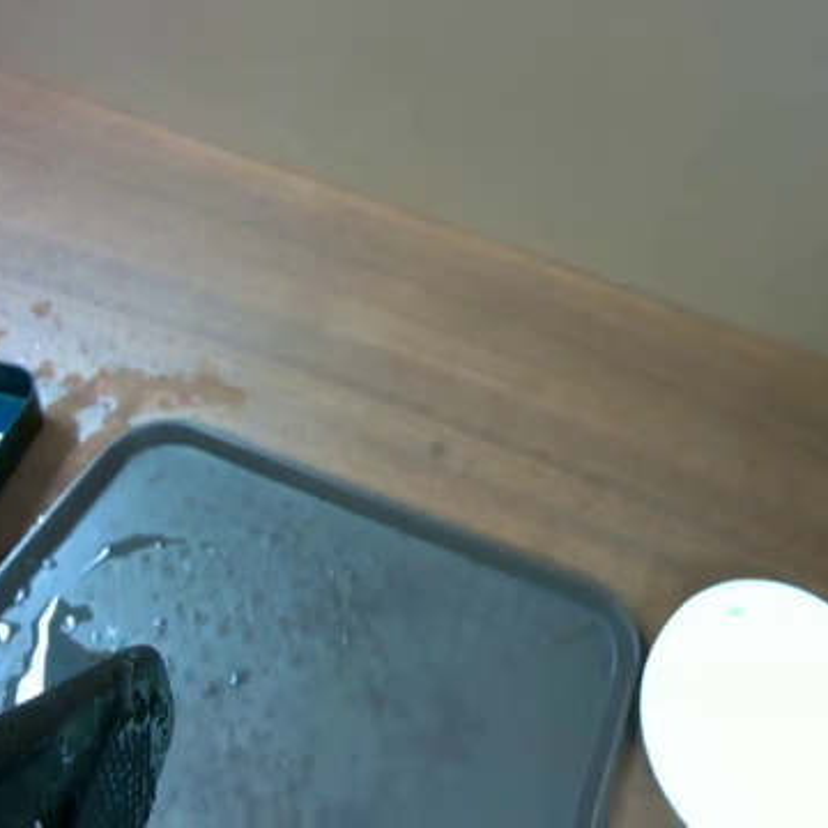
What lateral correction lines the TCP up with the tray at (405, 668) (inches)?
Close to 3.3 inches to the left.
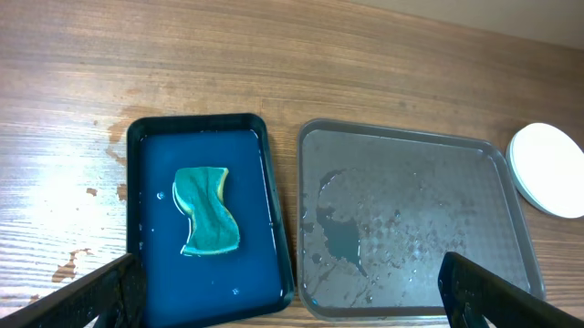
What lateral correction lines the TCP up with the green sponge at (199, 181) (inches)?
Close to 4.8 inches to the left.
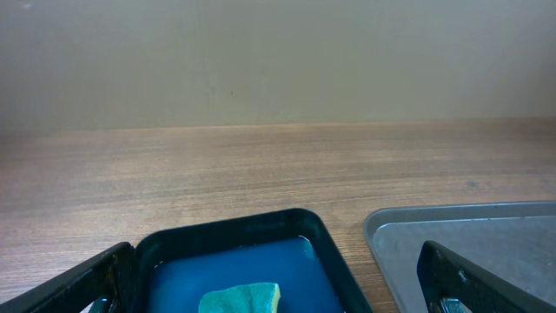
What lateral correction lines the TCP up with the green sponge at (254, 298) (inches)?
Close to 0.8 inches to the left.
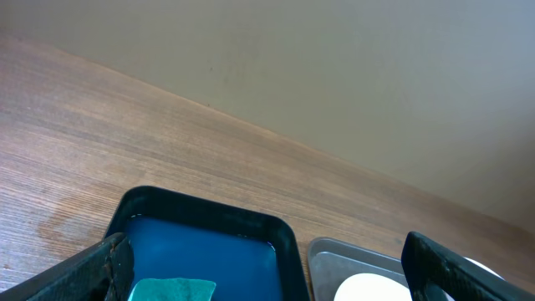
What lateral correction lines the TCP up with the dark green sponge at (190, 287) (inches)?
Close to 2.5 inches to the left.
